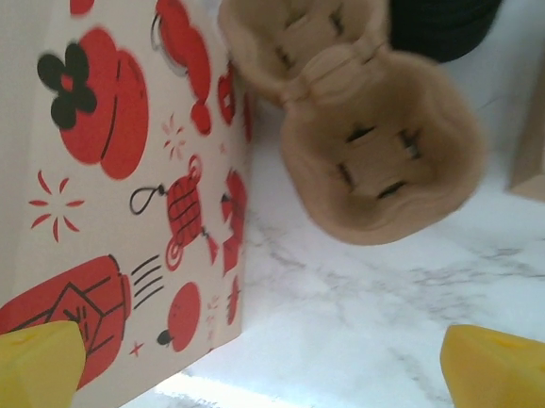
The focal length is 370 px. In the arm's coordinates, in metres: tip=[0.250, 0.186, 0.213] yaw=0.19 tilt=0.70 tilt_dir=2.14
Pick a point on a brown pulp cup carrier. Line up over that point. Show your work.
Brown pulp cup carrier: at (385, 151)
Where the gripper would land: (342, 299)
Error right in the image ≈ 0.037 m
Error up in the image ≈ 0.101 m
Image right, in the arm's axes = (cos(yaw), sin(yaw)) = (cos(0.19), sin(0.19)) = (0.982, 0.189)
Image up, in the arm's axes = (-sin(yaw), cos(yaw)) = (-0.189, 0.982)
Move = error right × image right + error up × image up = 0.037 × (0.982, 0.189) + 0.101 × (-0.189, 0.982) = (0.017, 0.106) m
Target = tip + move = (0.250, 0.186) + (0.017, 0.106) = (0.267, 0.292) m
Length of the move = √(0.017² + 0.106²) = 0.107 m
Lined up before moving (within 0.02 m)? 0.107 ≥ 0.02, so no
